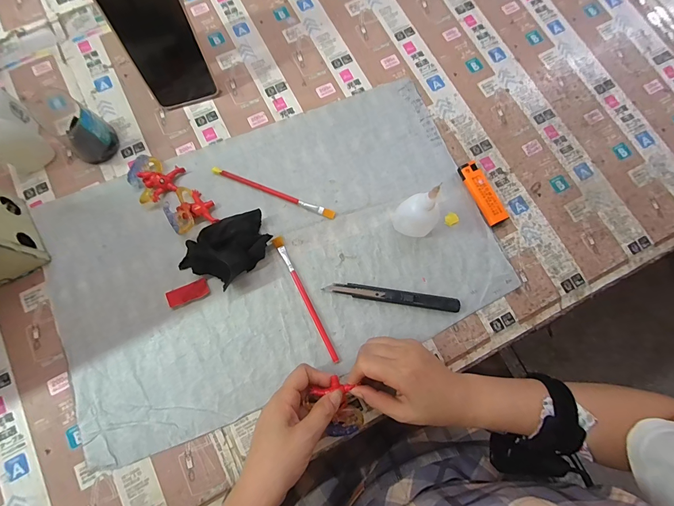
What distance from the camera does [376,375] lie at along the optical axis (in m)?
0.304

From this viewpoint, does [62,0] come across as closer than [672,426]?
No

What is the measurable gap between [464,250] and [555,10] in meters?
0.371

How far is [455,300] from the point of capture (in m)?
0.369

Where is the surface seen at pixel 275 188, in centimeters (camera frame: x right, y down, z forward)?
(-7.3, -7.7, 40.2)

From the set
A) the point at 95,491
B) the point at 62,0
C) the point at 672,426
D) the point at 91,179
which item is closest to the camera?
the point at 672,426

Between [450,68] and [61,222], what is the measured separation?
1.684 feet

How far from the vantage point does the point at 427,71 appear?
44.5 cm

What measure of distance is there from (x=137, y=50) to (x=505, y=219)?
58.7 centimetres

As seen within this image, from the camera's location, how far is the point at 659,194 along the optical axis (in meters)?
0.408

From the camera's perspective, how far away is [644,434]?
25.6 cm

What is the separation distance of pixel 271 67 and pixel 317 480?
1.718 ft

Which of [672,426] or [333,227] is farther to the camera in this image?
[333,227]

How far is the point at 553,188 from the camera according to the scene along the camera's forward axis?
0.409 metres

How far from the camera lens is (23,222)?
0.371m

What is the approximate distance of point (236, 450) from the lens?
337 mm

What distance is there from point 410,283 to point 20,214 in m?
0.440

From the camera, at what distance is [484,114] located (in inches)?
17.02

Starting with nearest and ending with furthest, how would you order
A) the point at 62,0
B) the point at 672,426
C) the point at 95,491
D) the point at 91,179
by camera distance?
the point at 672,426, the point at 95,491, the point at 91,179, the point at 62,0

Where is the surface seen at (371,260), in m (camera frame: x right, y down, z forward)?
(0.040, 0.009, 0.386)

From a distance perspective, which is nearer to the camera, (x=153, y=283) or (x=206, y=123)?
(x=153, y=283)

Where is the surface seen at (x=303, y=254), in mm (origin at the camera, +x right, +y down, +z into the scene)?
(-38, 2, 386)

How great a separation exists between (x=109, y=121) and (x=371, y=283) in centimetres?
37.8
